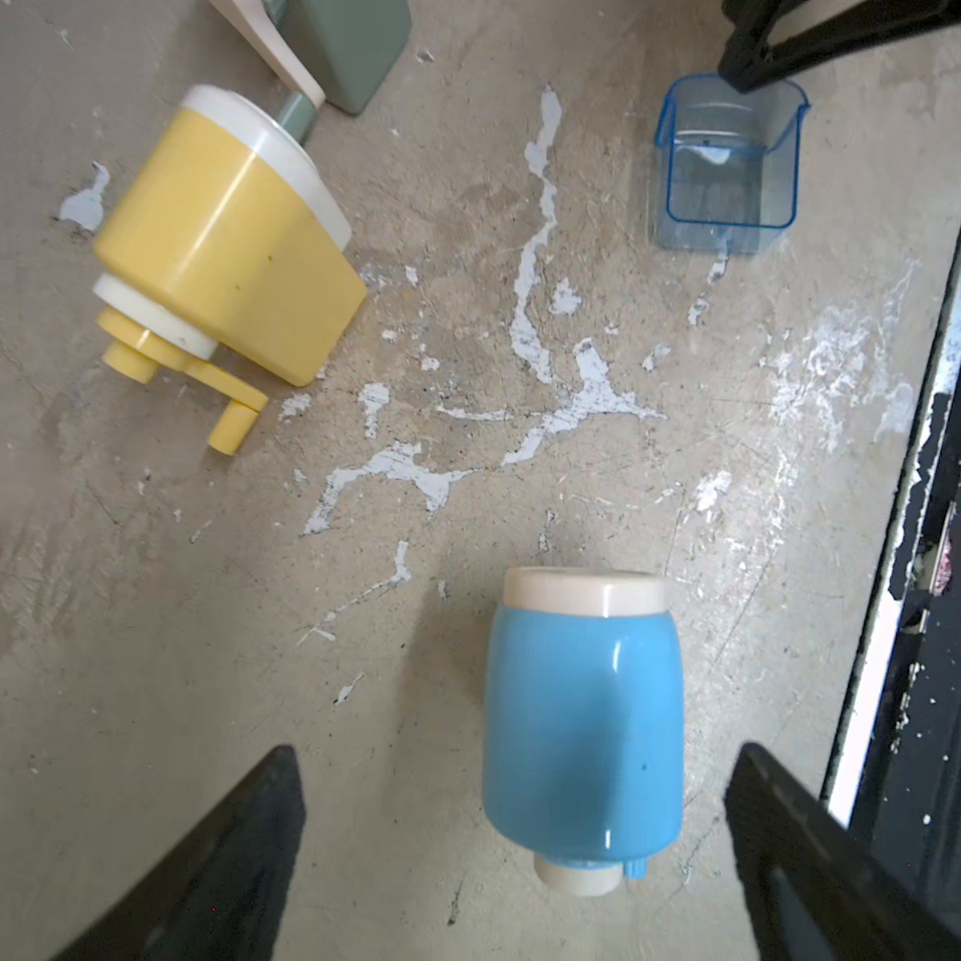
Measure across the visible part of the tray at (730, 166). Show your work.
Physical size ≈ 6.5 cm
Opposite edges: (655, 156), (799, 174)
Size in pixels = √((799 − 655)² + (174 − 156)²) = 145 px
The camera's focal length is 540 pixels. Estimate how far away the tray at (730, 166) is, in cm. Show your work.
Distance from the camera = focal length × physical size / size in pixels = 540 × 6.5 / 145 = 24.2 cm
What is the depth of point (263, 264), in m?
0.171
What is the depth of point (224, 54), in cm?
25.6
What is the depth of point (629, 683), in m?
0.138
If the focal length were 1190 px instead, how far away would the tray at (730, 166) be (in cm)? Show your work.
Distance from the camera = focal length × physical size / size in pixels = 1190 × 6.5 / 145 = 53.3 cm
